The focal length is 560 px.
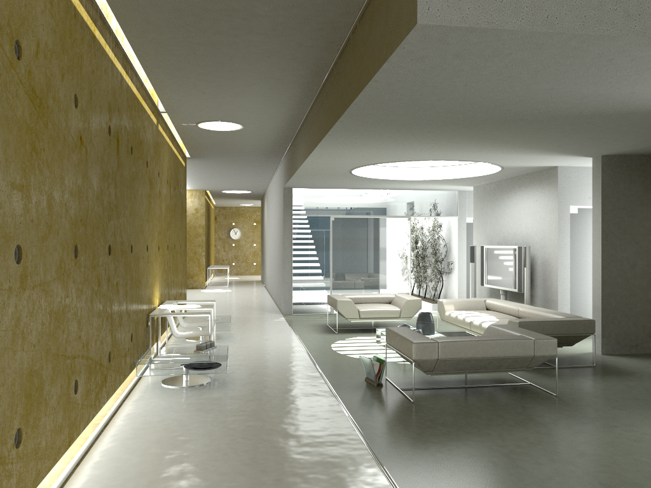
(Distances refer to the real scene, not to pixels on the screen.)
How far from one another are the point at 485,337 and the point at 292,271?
270 inches

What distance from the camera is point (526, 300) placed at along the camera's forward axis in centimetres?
894

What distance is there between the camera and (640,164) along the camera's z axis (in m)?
7.72

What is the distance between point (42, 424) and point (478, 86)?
3693 millimetres

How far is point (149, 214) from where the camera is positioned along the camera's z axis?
6.89 metres

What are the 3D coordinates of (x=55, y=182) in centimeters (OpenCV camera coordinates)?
(-159, -37, 332)

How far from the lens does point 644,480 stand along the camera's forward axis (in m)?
3.58

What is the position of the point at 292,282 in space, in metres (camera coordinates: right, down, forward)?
(-0.70, 0.82, 12.02)

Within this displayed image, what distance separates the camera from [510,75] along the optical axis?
4.00m

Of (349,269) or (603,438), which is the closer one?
(603,438)

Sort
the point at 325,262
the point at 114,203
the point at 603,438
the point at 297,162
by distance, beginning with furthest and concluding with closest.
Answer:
1. the point at 325,262
2. the point at 297,162
3. the point at 114,203
4. the point at 603,438

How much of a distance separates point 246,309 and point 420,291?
4.92 metres

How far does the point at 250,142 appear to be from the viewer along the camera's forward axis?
10.0 meters

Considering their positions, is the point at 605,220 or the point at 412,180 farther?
the point at 412,180

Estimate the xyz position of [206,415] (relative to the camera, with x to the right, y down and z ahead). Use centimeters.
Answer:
(-104, 150, 494)

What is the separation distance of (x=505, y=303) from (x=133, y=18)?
6.63 m

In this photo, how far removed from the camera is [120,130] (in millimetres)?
5169

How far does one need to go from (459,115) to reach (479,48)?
5.96 ft

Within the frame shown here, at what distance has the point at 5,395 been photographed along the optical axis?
8.54 ft

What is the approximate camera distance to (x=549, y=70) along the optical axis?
12.8 ft

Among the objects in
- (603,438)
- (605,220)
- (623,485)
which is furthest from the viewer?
(605,220)

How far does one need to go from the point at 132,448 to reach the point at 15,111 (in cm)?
257
